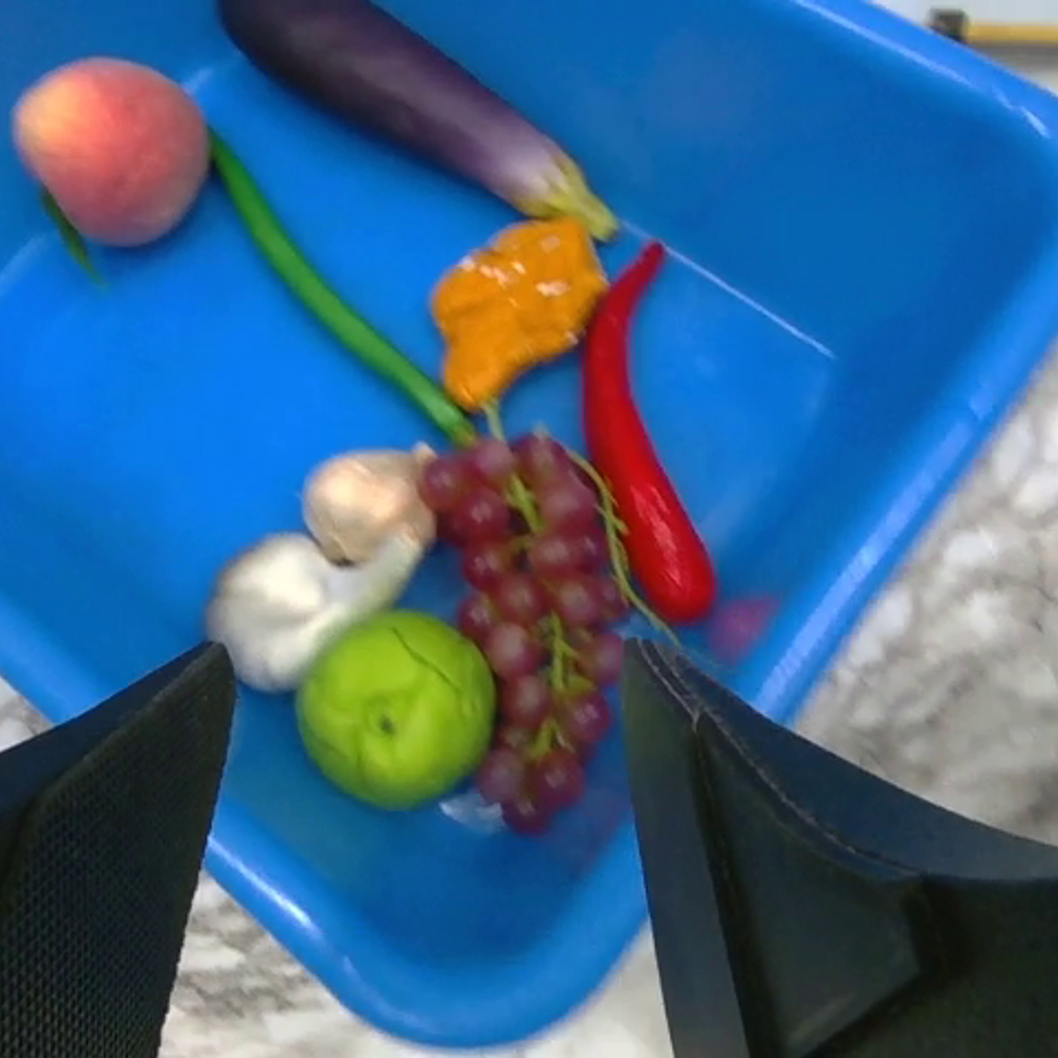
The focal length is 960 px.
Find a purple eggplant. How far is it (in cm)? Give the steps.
Location: (329, 45)
Edge pixels: (401, 144), (448, 57)
Span in the image = √((448 - 401)² + (144 - 57)²) = 99 px
Real span ≈ 3.9 cm
Depth = focal length · real span / span in the image = 960 · 3.9 / 99 = 37.8 cm
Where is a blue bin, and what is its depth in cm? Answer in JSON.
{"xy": [56, 435], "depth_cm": 40.0}
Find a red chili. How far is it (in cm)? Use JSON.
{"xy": [673, 567], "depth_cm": 33.7}
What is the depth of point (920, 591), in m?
0.358
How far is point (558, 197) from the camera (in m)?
0.388
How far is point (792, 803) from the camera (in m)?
0.083
